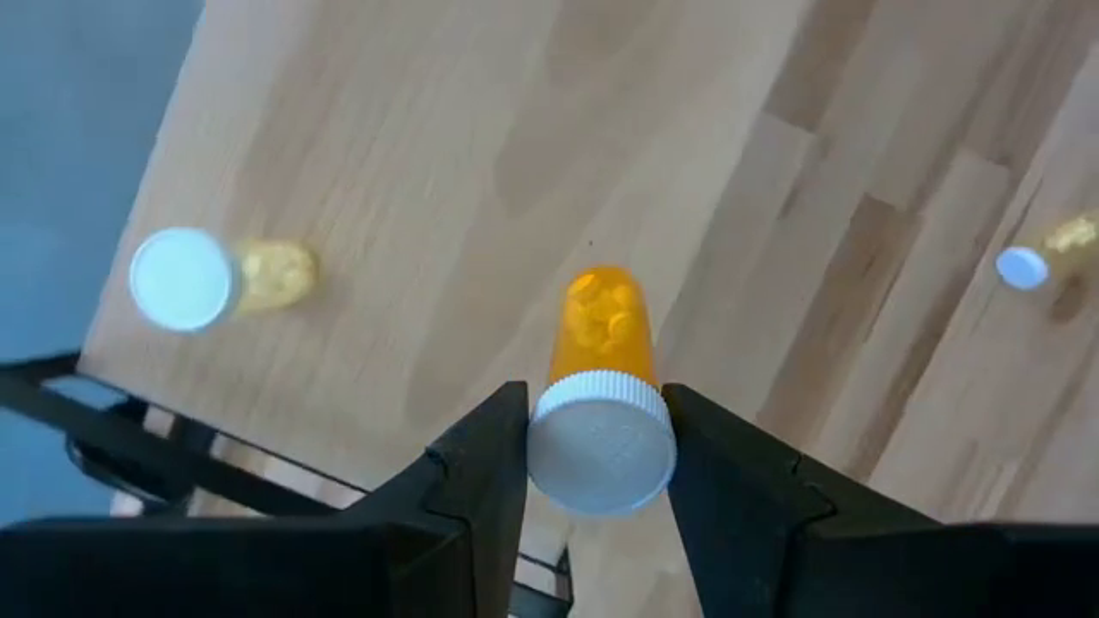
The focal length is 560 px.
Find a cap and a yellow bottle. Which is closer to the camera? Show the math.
Cap: pixel (1020, 263), depth ≈ 33.1 cm
Yellow bottle: pixel (601, 438), depth ≈ 8.9 cm
Comparison: 8.9 < 33.1
Closer to the camera: yellow bottle
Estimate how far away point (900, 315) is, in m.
0.350
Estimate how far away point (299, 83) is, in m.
0.194
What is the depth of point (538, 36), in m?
0.193
